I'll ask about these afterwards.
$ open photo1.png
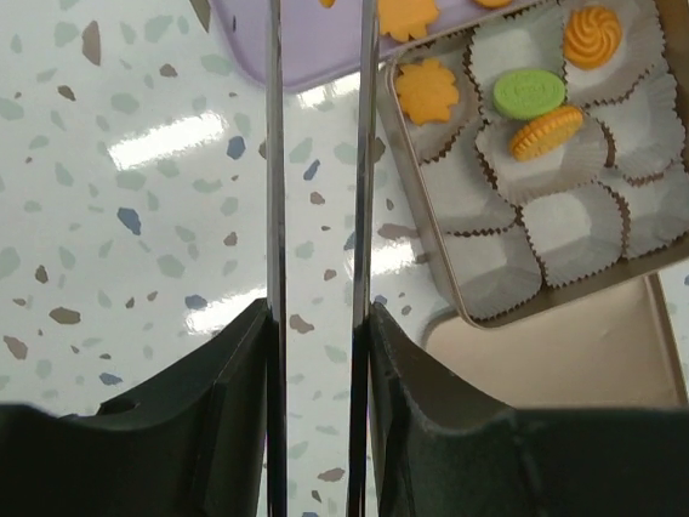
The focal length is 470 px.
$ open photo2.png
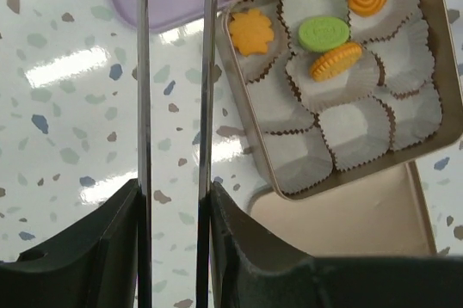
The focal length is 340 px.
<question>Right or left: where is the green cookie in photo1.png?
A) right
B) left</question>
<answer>A</answer>
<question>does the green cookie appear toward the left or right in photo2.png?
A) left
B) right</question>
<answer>B</answer>
